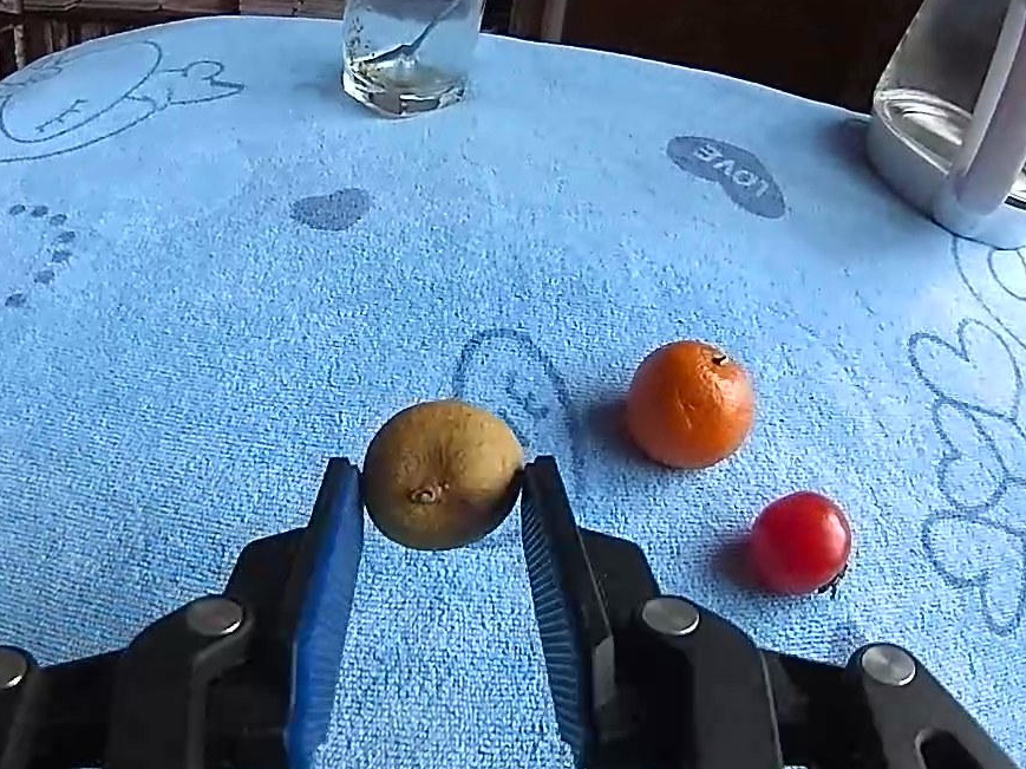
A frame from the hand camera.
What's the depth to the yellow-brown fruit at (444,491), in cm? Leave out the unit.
11.3
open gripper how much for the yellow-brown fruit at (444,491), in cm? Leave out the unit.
2.6
